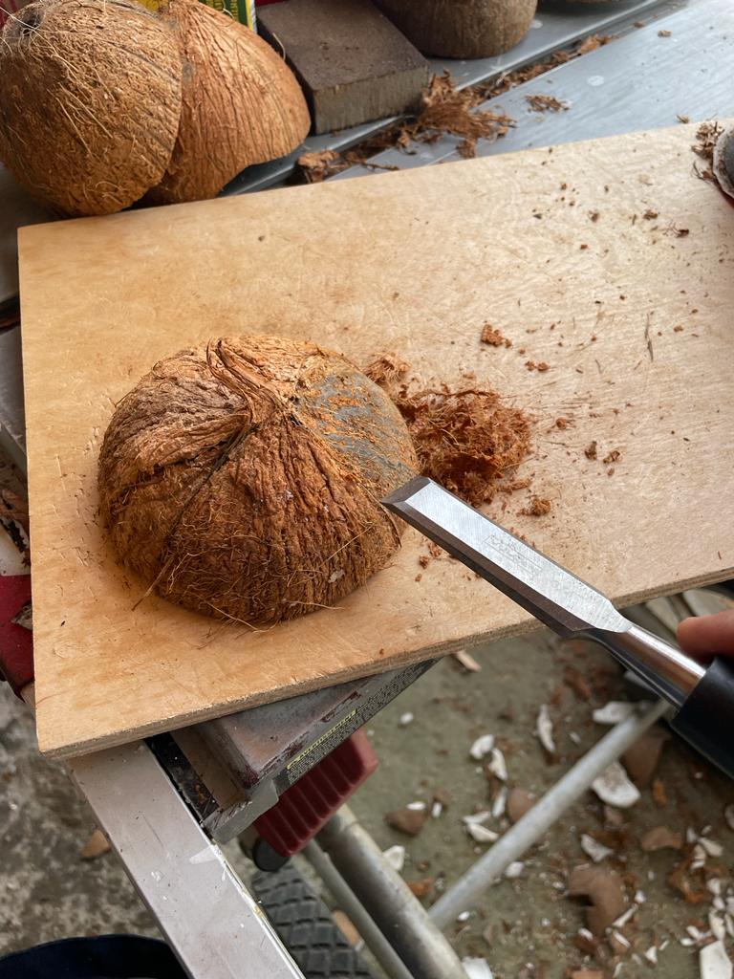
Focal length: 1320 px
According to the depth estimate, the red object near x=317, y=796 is 64.2 centimetres from the camera.
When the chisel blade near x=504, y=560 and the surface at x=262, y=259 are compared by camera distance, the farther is the surface at x=262, y=259.
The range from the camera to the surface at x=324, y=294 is 64.0 centimetres.
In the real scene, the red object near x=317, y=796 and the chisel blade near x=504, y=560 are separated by 20.8 centimetres, point to point.
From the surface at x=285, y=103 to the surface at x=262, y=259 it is 10.9 centimetres.
